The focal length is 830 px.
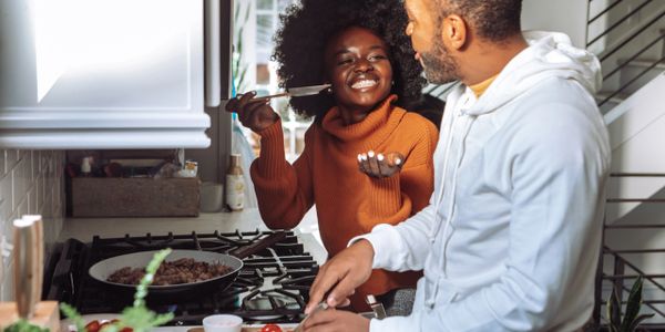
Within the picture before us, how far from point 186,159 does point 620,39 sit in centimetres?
291

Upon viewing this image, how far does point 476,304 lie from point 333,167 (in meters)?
1.19

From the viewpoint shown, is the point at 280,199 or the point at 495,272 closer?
the point at 495,272

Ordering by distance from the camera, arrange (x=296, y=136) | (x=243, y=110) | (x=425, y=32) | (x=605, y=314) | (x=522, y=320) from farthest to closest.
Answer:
(x=296, y=136), (x=605, y=314), (x=243, y=110), (x=425, y=32), (x=522, y=320)

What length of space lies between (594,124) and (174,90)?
0.67m

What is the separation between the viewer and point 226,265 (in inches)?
84.1

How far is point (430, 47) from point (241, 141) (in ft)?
6.05

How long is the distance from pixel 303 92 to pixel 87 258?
78cm

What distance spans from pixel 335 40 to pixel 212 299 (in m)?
0.90

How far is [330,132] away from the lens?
8.11ft

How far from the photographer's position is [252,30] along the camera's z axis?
22.2 ft

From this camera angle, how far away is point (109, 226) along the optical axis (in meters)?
2.94

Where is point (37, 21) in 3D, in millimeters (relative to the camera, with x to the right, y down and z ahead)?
(-461, -226, 1302)

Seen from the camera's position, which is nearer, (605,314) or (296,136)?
(605,314)

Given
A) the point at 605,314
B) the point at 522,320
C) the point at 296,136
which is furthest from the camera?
the point at 296,136

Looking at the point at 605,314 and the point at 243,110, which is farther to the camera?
the point at 605,314

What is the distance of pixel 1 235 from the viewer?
147cm

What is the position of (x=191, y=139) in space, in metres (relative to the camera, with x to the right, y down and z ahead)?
(-0.23, -0.04, 1.38)

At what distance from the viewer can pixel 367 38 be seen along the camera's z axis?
2.46 meters

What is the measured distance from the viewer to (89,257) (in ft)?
7.80

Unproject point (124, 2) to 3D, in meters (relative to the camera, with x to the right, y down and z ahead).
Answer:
(-0.33, -0.26, 1.34)

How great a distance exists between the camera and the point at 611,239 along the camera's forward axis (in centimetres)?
468

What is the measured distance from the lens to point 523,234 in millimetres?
1245
